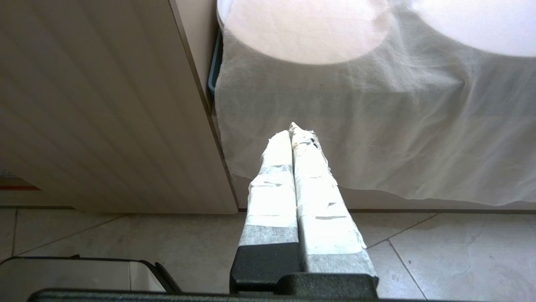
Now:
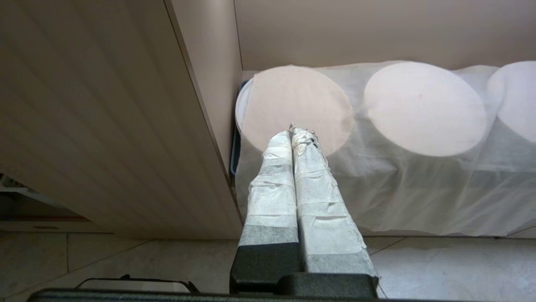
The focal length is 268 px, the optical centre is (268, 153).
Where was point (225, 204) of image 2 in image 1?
[204, 148]
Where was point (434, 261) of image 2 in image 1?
[476, 241]
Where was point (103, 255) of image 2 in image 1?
[59, 235]
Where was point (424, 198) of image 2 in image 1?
[491, 137]
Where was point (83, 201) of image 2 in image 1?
[1, 144]
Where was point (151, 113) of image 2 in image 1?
out of view
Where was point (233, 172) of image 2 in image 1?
[212, 87]
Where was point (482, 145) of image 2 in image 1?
out of view
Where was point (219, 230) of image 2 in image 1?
[202, 198]
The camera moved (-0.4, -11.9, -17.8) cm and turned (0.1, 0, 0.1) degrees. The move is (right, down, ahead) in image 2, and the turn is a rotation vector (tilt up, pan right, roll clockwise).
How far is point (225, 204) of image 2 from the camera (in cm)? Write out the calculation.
In image 1: (204, 148)
Lens distortion: small
Corrected for the turn = (204, 148) rotated by (-0.1, 0, -0.1) degrees = (204, 149)
Parallax in y = 149 - 204 = -55 px
Pixels from centre = 149 - 153 = -4 px
Depth = (focal length × move down - pixels from centre × move ahead) / parallax = (268 × (-11.9) - (-4) × (-17.8)) / (-55) = (-3189.2 - 71.2) / (-55) = -3260.4 / (-55) = 59.3 cm
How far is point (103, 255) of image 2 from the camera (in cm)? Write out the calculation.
In image 1: (59, 235)
Lens distortion: small
Corrected for the turn = (59, 235) rotated by (-0.1, 0, -0.1) degrees = (59, 236)
Parallax in x = 59 - 103 = -44 px
Pixels from centre = 59 - 268 = -209 px
Depth = (focal length × move right - pixels from centre × move ahead) / parallax = (268 × (-0.4) - (-209) × (-17.8)) / (-44) = (-107.2 - 3720.2) / (-44) = -3827.4 / (-44) = 87.0 cm
